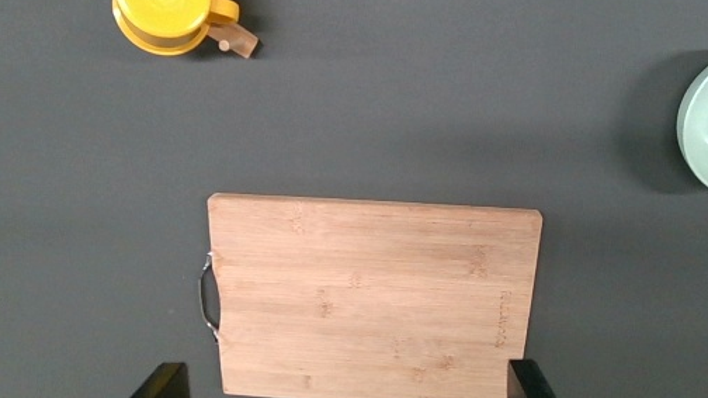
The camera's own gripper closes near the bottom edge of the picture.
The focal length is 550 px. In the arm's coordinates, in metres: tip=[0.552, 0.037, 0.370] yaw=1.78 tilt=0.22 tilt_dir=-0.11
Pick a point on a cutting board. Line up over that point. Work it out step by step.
Cutting board: pixel (374, 298)
Spot straight below the gripper: (400, 139)
Offset right in the image ~ -0.029 m
Offset up in the image ~ -0.166 m
Image right, in the arm's axes = (cos(yaw), sin(yaw)) = (cos(1.78), sin(1.78)) = (-0.208, 0.978)
Image up, in the arm's axes = (-sin(yaw), cos(yaw)) = (-0.978, -0.208)
Move = offset right * image right + offset up * image up = -0.029 * (-0.208, 0.978) + (-0.166) * (-0.978, -0.208) = (0.168, 0.006) m
New position = tip + move = (0.552, 0.037) + (0.168, 0.006) = (0.720, 0.043) m
Length of the move = sqrt(0.168**2 + 0.006**2) = 0.168 m
Lined up before moving (within 0.02 m)? 0.168 >= 0.02, so no
